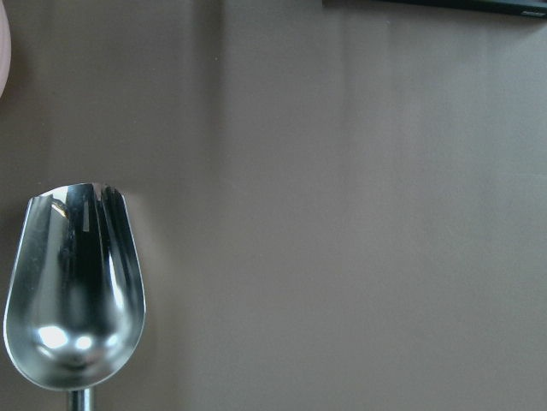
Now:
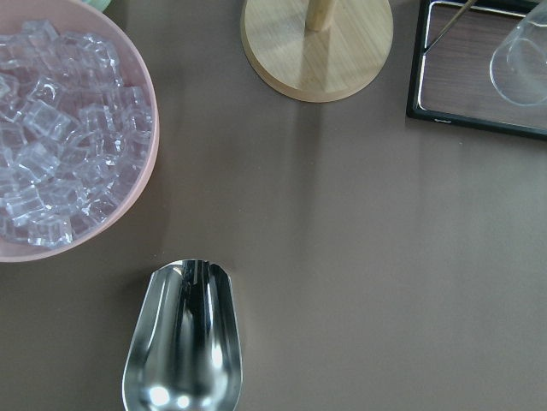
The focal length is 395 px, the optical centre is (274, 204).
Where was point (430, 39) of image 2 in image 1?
out of view
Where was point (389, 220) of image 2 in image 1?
[312, 118]
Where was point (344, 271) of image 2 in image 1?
[265, 182]
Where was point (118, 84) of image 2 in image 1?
out of view
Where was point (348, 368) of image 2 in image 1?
[277, 288]
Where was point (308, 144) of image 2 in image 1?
[210, 36]
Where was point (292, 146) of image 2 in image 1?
[191, 40]
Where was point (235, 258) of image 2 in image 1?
[135, 178]
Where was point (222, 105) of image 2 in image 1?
out of view
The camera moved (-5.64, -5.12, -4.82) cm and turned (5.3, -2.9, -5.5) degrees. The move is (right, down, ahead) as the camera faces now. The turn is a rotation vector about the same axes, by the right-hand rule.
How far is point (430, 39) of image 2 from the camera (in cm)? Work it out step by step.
Match in image 1: out of view, so can't triangulate
Estimated depth ≈ 38.9 cm
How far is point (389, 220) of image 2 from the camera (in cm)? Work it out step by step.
Match in image 1: (312, 118)
Lens distortion: small
Without the rotation = (312, 118) rotated by (-5.3, 2.9, 5.5) degrees = (338, 160)
Shift in y = 160 − 220 = -60 px
Pixels from centre = 160 − 204 = -44 px
Depth = (focal length × move down − pixels from centre × move ahead) / shift = (395 × (-5.12) − (-44) × (-4.82)) / (-60) = (-2022.4 − 212.08) / (-60) = -2234.48 / (-60) = 37.2 cm
